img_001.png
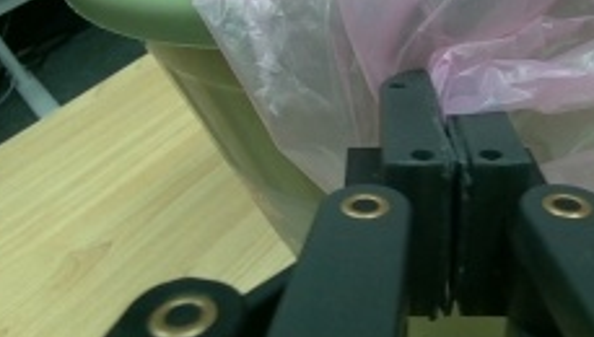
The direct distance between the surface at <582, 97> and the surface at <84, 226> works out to 34.7 cm.
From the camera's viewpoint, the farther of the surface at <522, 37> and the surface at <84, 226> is the surface at <84, 226>.
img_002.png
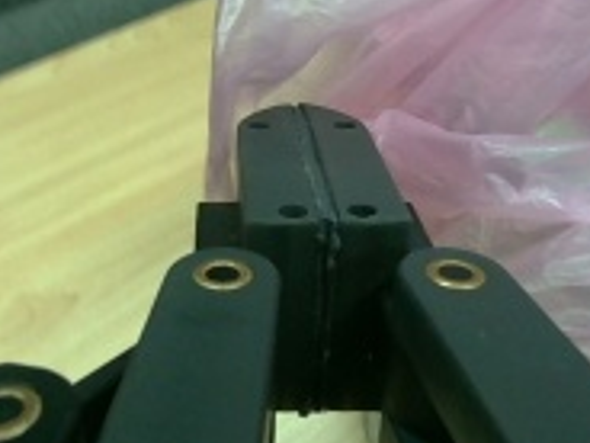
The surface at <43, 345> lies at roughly 29.8 cm from the camera.
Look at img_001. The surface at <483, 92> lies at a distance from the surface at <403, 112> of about 2.2 cm.
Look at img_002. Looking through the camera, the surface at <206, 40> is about 45.6 cm away.
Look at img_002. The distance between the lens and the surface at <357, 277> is 8.7 cm.
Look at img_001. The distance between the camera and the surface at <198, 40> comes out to 12.9 cm.
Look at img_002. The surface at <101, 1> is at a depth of 165.5 cm.
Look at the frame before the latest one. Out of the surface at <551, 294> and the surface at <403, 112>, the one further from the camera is the surface at <403, 112>.
